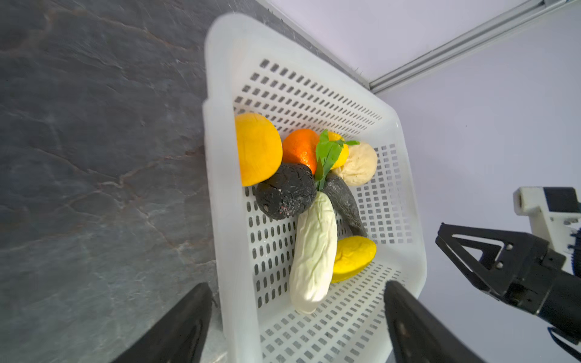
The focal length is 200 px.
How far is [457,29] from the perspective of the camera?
47.1 centimetres

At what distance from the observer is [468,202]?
515 millimetres

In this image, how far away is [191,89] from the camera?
208 millimetres

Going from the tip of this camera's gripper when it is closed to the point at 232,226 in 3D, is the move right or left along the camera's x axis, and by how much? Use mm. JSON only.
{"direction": "left", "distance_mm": 31}

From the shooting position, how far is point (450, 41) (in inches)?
19.92

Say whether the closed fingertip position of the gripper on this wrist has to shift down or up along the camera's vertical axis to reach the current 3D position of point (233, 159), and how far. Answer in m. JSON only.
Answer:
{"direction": "up", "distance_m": 0.060}

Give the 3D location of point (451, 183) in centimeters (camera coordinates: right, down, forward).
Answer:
(41.3, 1.1, 53.6)

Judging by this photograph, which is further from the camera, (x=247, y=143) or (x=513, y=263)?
(x=513, y=263)

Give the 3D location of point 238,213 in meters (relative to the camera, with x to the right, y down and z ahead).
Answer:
(-0.029, 0.017, 0.108)

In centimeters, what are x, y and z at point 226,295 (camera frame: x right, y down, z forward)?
(-3.2, 5.2, 9.7)

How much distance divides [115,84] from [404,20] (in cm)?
51.4

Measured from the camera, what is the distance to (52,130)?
136 millimetres

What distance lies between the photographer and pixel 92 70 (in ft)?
0.509

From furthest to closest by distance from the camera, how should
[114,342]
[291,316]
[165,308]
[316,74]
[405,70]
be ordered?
[405,70] → [291,316] → [316,74] → [165,308] → [114,342]

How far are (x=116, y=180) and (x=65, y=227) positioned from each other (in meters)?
0.038

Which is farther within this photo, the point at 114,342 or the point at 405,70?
the point at 405,70

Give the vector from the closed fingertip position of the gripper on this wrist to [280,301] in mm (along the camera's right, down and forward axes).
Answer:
(-15, 83, 143)

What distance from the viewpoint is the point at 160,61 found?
19.2 cm

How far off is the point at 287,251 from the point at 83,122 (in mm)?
223

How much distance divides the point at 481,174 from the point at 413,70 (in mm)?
306

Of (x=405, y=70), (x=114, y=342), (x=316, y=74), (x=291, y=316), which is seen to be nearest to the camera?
(x=114, y=342)

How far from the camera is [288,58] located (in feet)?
0.549

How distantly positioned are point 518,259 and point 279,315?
25.4 centimetres

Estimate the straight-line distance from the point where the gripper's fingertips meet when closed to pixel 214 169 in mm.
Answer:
68

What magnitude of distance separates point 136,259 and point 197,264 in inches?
1.86

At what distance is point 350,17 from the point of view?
0.400 metres

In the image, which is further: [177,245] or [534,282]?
[534,282]
